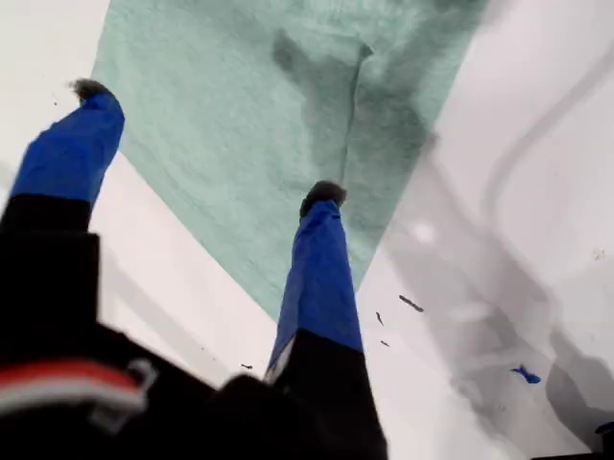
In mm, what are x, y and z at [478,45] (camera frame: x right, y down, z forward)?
(74, -79, 203)

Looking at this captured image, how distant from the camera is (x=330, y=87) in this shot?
23.9 centimetres

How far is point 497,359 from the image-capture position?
0.24m

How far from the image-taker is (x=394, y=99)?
8.89 inches

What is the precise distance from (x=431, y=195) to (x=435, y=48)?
6.8 cm

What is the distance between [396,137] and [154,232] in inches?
8.44

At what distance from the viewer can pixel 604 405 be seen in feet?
0.74

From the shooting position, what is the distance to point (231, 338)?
360mm

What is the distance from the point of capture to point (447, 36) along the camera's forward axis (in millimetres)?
207

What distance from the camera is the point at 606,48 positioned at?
7.19 inches

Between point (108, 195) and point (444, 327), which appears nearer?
point (444, 327)

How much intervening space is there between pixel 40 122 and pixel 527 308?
0.39 meters

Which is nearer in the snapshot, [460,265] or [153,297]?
[460,265]

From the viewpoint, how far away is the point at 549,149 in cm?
20.2

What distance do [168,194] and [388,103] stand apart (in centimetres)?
18.4

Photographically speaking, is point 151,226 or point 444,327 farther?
point 151,226

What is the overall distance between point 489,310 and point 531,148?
0.08 metres

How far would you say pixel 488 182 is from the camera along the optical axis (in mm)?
218

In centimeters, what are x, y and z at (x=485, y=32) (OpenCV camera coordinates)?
(7.7, -8.4, 20.0)

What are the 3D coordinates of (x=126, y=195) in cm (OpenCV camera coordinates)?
(-13.8, -2.8, 36.7)

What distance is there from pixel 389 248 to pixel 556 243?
0.258 ft
